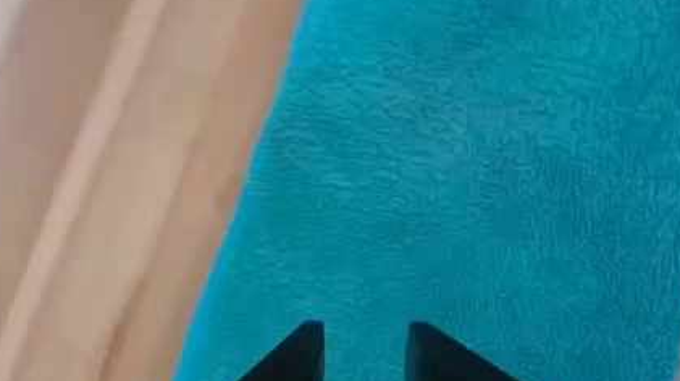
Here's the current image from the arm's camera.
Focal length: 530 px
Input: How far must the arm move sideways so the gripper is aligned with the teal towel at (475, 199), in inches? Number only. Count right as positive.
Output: 1.6
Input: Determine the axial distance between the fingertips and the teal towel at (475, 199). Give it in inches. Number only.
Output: 2.8
